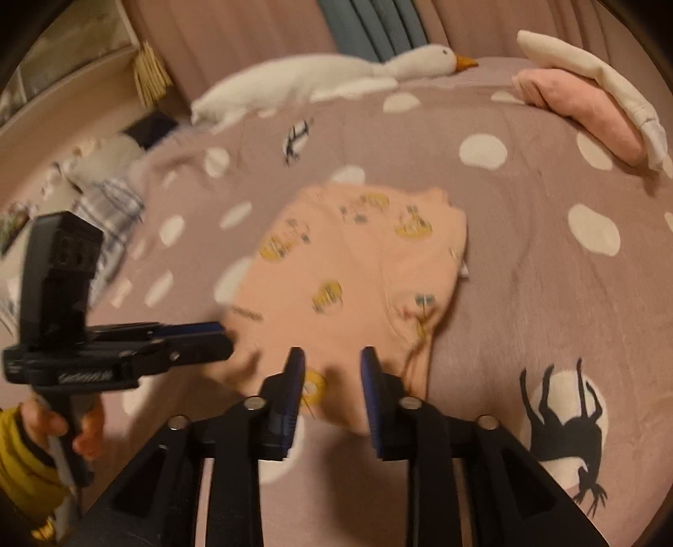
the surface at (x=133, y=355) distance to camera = 10 cm
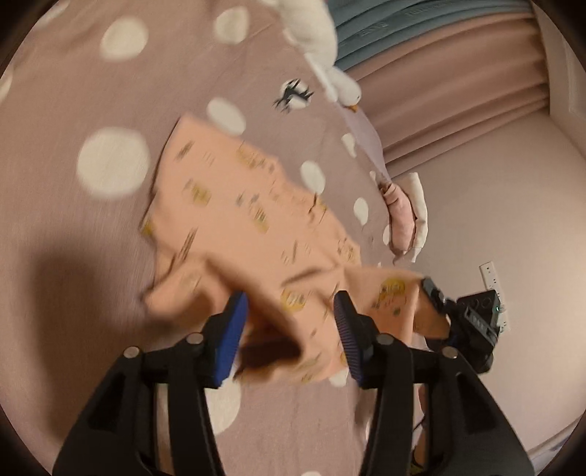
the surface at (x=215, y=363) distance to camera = 7 cm
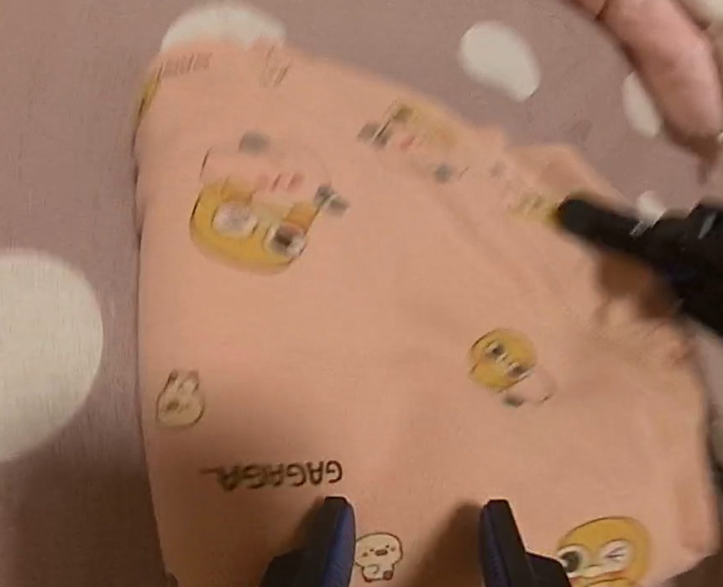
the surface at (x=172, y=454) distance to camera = 11 cm
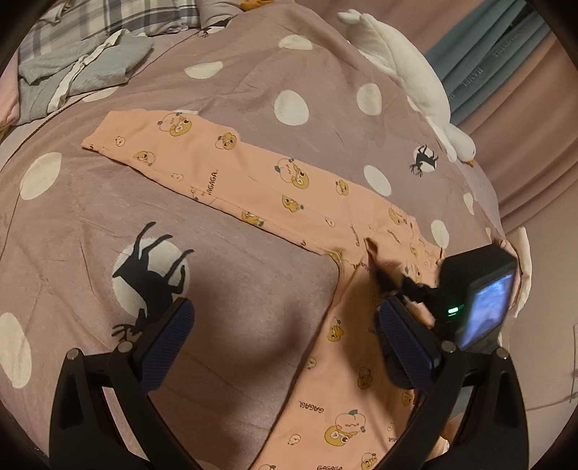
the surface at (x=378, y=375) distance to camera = 19 cm
